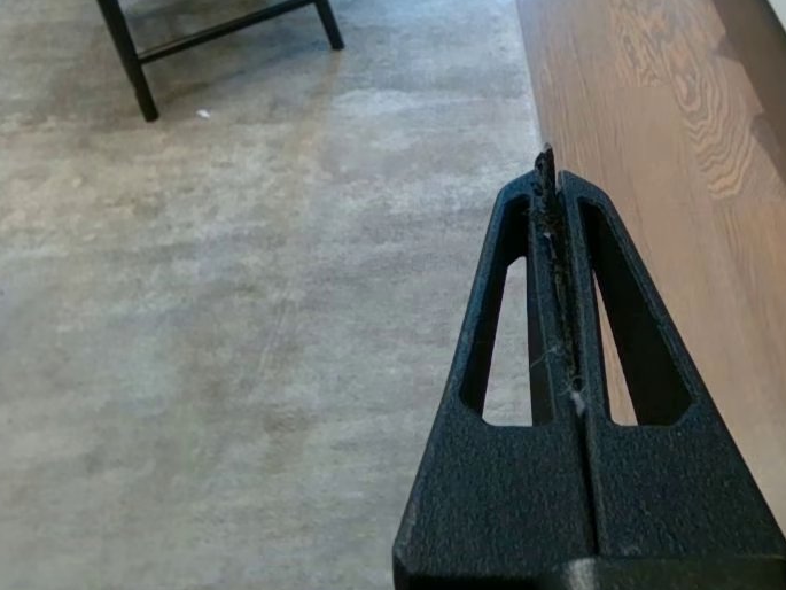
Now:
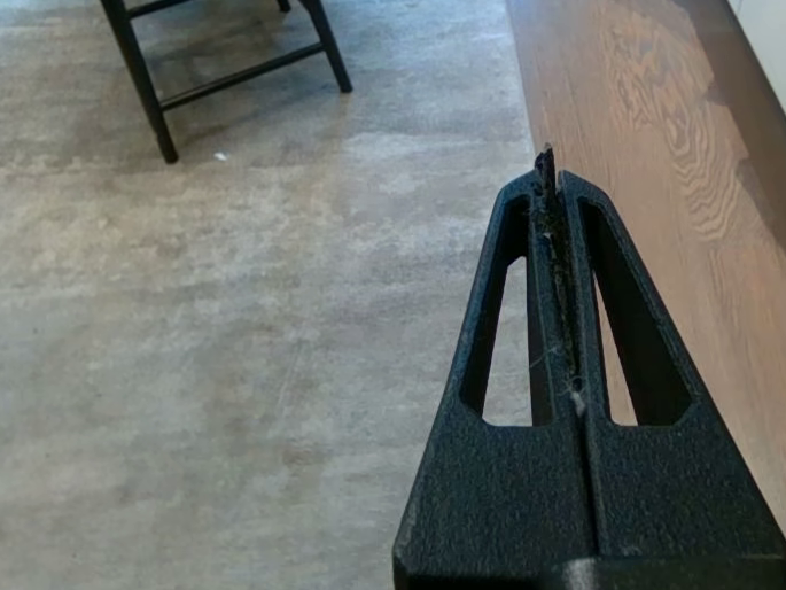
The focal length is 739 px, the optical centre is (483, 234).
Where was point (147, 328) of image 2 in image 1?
[121, 290]
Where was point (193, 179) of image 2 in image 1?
[174, 137]
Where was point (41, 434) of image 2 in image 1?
[4, 400]
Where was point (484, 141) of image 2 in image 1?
[483, 98]
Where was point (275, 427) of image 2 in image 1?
[256, 392]
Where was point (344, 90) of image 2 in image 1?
[336, 47]
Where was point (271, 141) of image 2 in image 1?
[257, 99]
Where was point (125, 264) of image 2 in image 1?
[100, 224]
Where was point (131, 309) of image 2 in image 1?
[104, 270]
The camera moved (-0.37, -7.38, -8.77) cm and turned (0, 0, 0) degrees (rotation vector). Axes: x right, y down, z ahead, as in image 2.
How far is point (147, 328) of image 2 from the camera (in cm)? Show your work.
Match in image 1: (121, 290)
Lens distortion: small
Without the rotation = (121, 290) rotated by (0, 0, 0) degrees = (121, 290)
Disparity in y = 290 - 328 = -38 px
Pixels from centre = 290 - 234 = 56 px
Depth = (focal length * move down - pixels from centre * move ahead) / disparity = (739 * (-7.38) - 56 * (-8.77)) / (-38) = (-5453.82 - (-491.12)) / (-38) = -4962.7 / (-38) = 130.6 cm
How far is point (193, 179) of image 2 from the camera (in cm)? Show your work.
Match in image 1: (174, 137)
Lens distortion: small
Without the rotation = (174, 137) rotated by (0, 0, 0) degrees = (174, 137)
Disparity in y = 137 - 179 = -42 px
Pixels from centre = 137 - 234 = -97 px
Depth = (focal length * move down - pixels from centre * move ahead) / disparity = (739 * (-7.38) - (-97) * (-8.77)) / (-42) = (-5453.82 - 850.69) / (-42) = -6304.51 / (-42) = 150.1 cm
